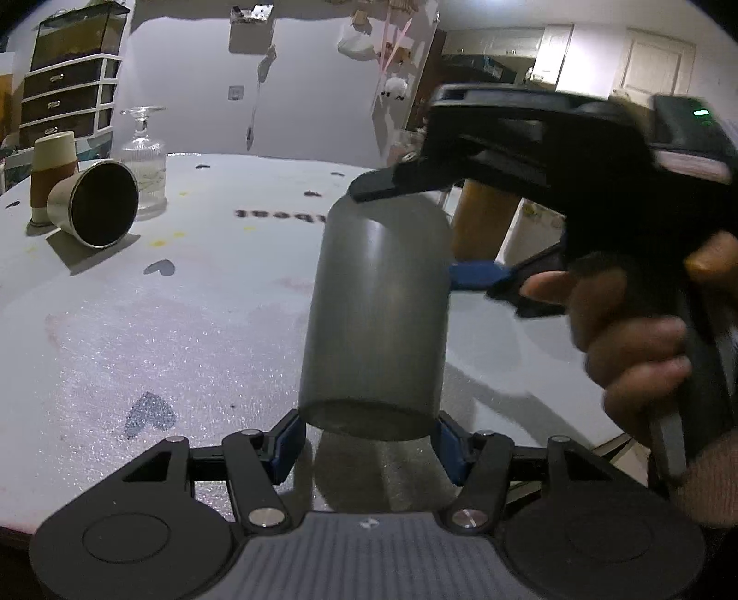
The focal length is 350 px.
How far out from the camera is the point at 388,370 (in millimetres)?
118

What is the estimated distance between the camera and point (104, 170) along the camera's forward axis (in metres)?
0.217

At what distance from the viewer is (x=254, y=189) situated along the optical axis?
44.0 centimetres

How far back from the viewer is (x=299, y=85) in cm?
96.4

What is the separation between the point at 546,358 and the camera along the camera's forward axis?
0.907 ft

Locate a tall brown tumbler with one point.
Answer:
(479, 226)

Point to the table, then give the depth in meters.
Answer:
[161,332], 0.191 meters

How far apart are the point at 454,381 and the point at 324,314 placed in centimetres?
12.5

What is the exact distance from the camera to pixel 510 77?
2244mm

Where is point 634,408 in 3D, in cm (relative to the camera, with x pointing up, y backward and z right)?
(-2.6, -9.4, 9.6)

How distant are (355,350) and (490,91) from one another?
0.109m

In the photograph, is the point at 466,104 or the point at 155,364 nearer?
the point at 466,104

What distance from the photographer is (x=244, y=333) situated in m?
0.211

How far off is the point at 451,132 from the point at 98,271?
278mm

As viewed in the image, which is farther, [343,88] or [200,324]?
[343,88]

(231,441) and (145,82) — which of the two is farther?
(145,82)

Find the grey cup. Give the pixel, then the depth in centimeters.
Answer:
(376, 318), 12.4 centimeters

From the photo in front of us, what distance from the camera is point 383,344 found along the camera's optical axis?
121 millimetres

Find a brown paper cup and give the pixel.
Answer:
[51,177]

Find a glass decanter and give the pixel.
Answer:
(140, 161)

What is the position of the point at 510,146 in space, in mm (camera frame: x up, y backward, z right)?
(72, -108, 54)

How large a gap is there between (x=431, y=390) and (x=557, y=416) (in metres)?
0.155
